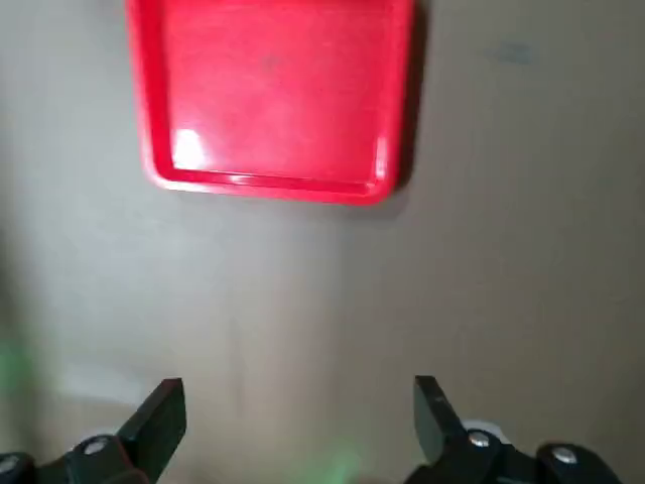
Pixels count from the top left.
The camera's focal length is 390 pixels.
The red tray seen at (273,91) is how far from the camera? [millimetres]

~484 mm

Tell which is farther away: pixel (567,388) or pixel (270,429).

Pixel (270,429)

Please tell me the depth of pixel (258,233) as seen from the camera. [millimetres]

~551 mm

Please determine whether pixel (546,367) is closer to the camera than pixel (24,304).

Yes

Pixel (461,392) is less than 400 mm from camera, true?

No

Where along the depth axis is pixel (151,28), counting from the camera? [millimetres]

~474 mm

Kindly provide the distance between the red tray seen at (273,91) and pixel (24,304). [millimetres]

~583 mm

